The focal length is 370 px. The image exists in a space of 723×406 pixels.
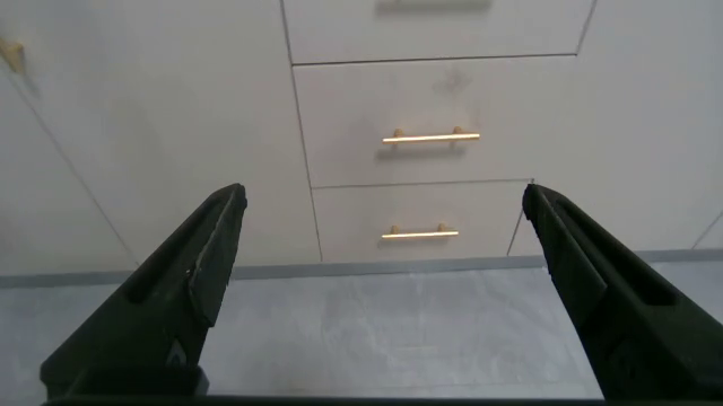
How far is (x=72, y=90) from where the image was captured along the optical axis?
0.538 metres

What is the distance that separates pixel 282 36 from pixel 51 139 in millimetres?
416

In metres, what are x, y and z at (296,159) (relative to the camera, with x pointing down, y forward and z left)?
(-0.070, 0.631, 0.107)

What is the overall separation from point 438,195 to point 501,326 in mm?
332

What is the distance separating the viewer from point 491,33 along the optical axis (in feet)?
1.654

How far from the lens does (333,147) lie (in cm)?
61.8

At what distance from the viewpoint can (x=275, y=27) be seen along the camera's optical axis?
1.608 feet

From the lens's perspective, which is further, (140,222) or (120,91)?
(140,222)

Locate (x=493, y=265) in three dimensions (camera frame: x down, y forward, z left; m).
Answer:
(0.158, 0.903, -0.323)

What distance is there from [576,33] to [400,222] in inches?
16.53

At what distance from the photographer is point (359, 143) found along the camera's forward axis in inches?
24.17

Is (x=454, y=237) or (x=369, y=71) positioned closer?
(x=369, y=71)

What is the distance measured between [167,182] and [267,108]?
241mm

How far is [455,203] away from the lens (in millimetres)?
713

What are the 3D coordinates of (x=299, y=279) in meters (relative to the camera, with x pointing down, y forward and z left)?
(0.190, 0.900, 0.145)

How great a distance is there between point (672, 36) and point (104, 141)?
2.832 feet

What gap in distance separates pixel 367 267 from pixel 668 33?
683mm

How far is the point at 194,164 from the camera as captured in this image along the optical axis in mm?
632

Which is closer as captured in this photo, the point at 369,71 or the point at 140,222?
the point at 369,71

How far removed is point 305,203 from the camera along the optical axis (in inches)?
27.56

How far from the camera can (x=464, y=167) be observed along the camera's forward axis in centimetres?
65.5
